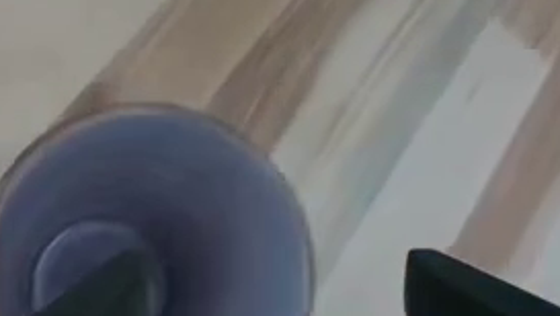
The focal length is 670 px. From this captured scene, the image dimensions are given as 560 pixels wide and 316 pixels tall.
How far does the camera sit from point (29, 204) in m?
0.157

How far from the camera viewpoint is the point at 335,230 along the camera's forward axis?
0.993ft

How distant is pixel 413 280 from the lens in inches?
4.24

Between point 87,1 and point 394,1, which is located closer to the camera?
point 87,1

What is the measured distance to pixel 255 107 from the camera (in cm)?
30.1

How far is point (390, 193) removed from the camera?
31.9cm

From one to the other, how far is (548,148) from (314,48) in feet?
0.457

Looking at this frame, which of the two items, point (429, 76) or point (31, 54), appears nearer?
point (31, 54)

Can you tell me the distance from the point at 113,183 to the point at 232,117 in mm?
118

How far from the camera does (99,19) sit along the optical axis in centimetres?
28.1

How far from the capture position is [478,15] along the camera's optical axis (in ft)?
1.203

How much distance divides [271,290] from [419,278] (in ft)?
0.275

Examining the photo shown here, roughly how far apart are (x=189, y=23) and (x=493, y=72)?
0.165 metres

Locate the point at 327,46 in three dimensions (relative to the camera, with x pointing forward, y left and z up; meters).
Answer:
(0.324, -0.022, 0.054)

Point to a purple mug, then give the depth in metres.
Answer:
(228,263), 0.198 metres

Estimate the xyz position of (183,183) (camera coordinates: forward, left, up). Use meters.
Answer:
(0.188, 0.028, -0.007)

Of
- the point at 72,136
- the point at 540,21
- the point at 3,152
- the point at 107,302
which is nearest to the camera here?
the point at 107,302

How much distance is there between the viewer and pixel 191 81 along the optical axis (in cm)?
29.2
